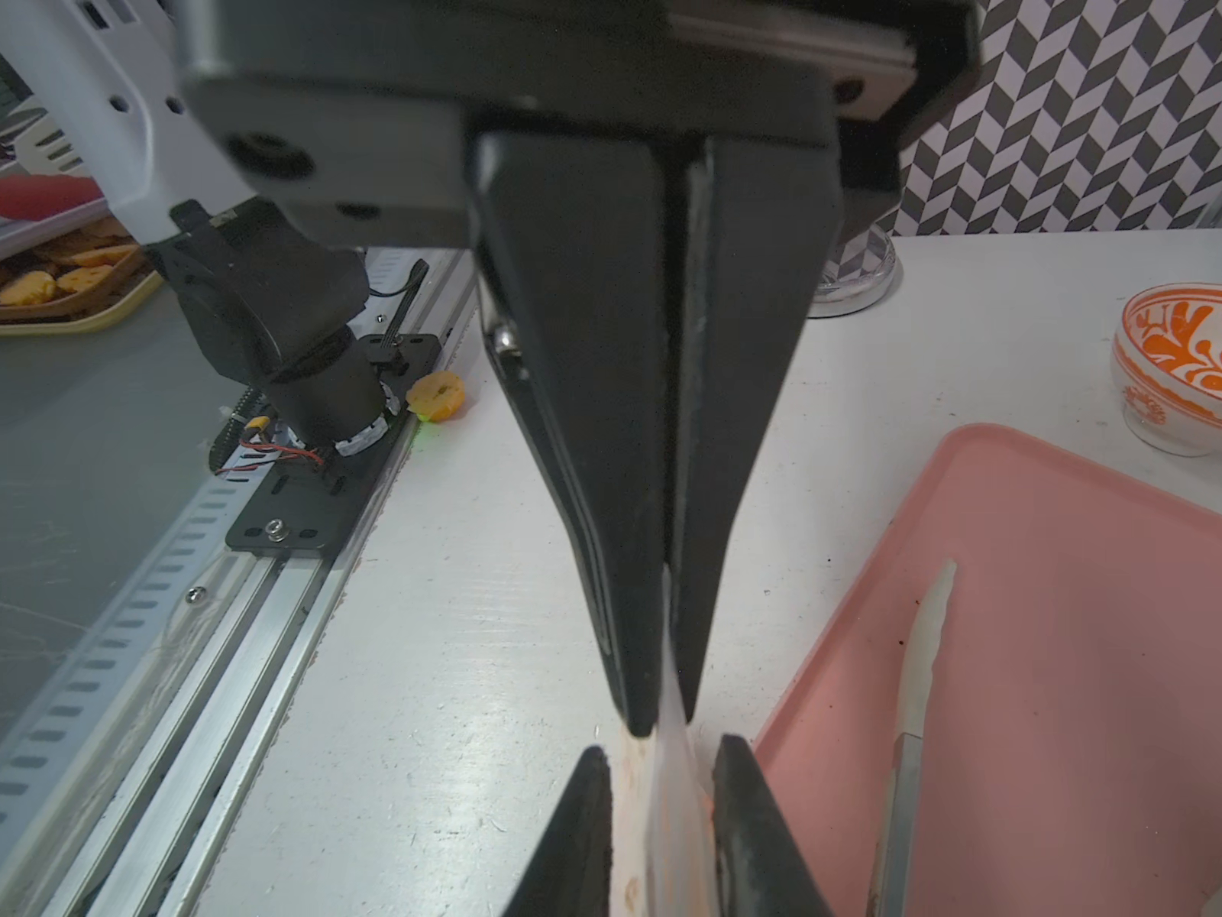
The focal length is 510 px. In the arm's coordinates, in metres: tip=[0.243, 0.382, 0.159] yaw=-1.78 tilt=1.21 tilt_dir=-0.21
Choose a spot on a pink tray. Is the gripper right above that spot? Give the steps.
Pink tray: pixel (1125, 733)
Where the gripper would land: (634, 771)
Offset right in the picture ≈ 0.211 m
Offset up in the picture ≈ 0.049 m
Picture right, in the arm's axes = (cos(yaw), sin(yaw)) = (cos(-1.78), sin(-1.78)) = (-0.208, -0.978)
Picture up, in the arm's axes = (-sin(yaw), cos(yaw)) = (0.978, -0.208)
Move = offset right · picture right + offset up · picture up = 0.211 · (-0.208, -0.978) + 0.049 · (0.978, -0.208) = (0.004, -0.217) m
New position = tip + move = (0.243, 0.382) + (0.004, -0.217) = (0.247, 0.165) m
Length of the move = √(0.004² + (-0.217)²) = 0.217 m
Lined up (within 0.02 m)? 0.217 ≥ 0.02, so no
